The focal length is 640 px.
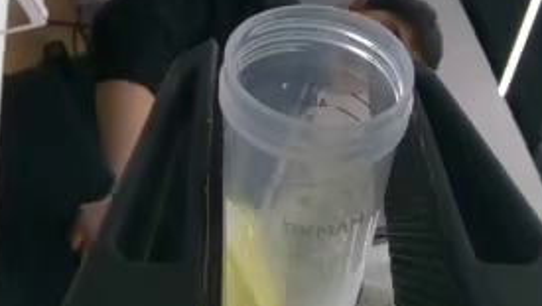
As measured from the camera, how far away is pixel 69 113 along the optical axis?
815mm

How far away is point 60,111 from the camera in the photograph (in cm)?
81.0

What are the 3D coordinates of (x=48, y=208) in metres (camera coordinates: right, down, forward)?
(-0.260, 0.064, 0.744)

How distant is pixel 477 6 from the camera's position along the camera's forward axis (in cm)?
526.6

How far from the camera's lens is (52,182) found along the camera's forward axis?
74.7cm

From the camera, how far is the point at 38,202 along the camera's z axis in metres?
0.738

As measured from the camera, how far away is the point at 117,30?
0.876 meters

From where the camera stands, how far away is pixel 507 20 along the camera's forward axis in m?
4.980

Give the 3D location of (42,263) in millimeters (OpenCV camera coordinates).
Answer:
(-263, 126, 738)

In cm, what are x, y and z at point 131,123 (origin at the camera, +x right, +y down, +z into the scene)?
(-18.4, -4.0, 83.7)

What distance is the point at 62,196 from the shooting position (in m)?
0.747

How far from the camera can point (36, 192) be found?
2.433 ft
